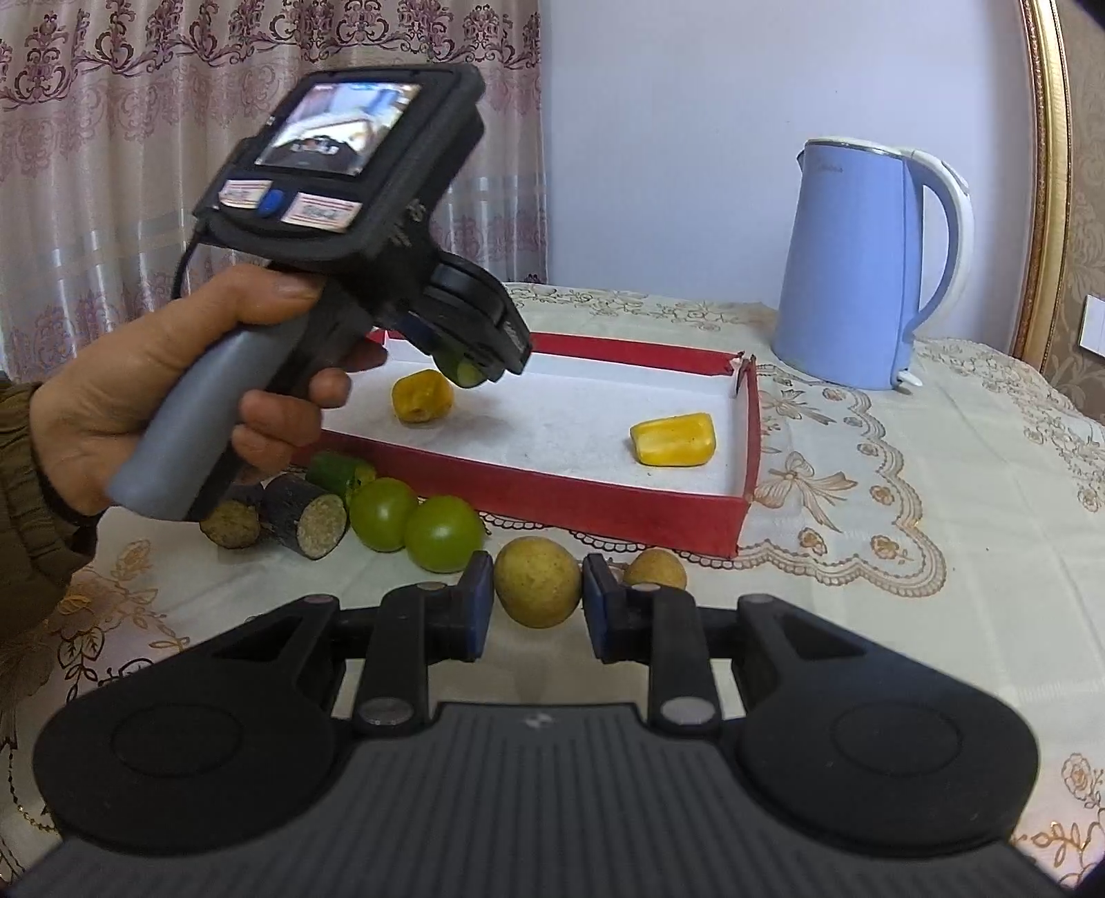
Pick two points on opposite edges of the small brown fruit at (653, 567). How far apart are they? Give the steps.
Actual size ≈ 2.4 cm
Edges: (625, 566), (684, 569)
Size in pixels = √((684 − 625)² + (569 − 566)²) = 59 px
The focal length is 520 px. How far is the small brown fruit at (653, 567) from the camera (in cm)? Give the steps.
Depth = focal length × actual size / size in pixels = 520 × 2.4 / 59 = 21.2 cm
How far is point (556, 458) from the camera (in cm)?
31.3
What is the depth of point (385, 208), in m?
0.138
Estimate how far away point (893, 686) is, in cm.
5.2
